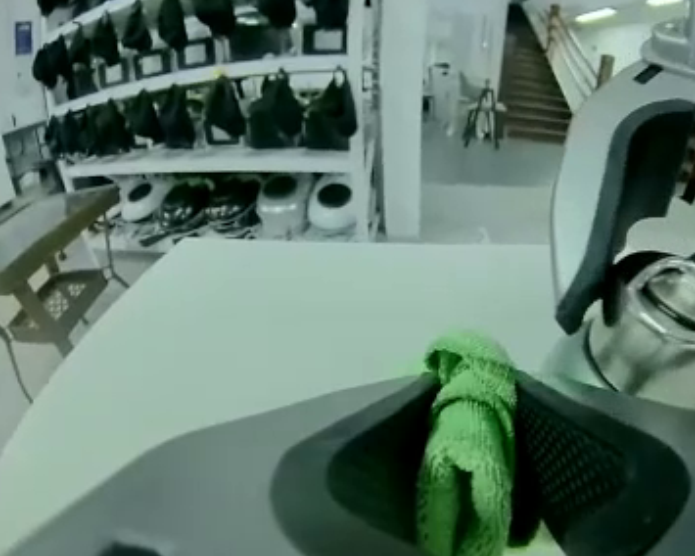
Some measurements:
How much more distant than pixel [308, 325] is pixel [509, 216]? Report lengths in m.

1.56 m

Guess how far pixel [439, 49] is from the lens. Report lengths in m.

5.05 m

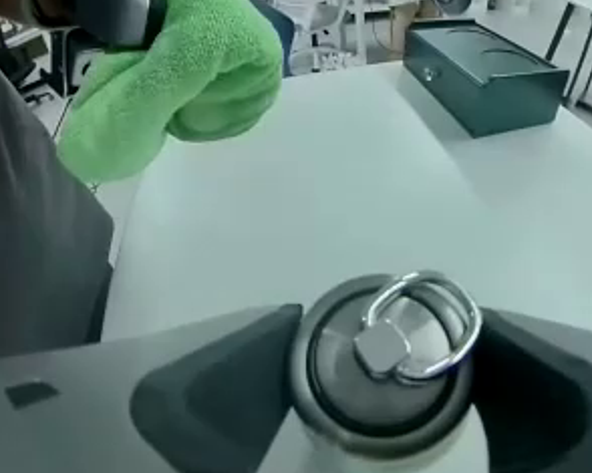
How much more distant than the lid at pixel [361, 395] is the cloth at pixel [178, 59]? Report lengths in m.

0.02 m

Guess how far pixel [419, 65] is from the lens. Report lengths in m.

0.39 m

